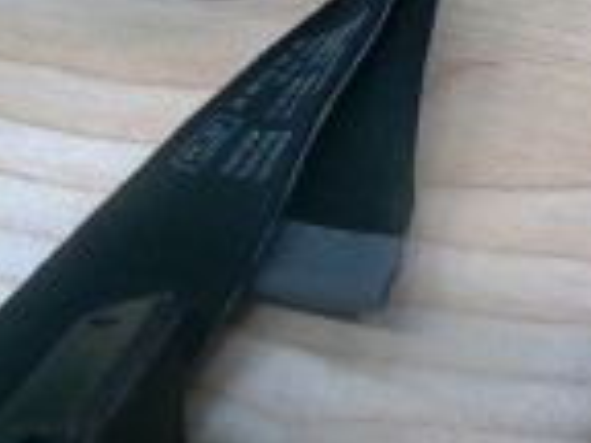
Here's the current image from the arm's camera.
- Where in the image can you see the black strap?
- [293, 121]
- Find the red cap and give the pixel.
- Not in the image.
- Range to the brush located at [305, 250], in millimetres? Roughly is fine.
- No brush in this image.
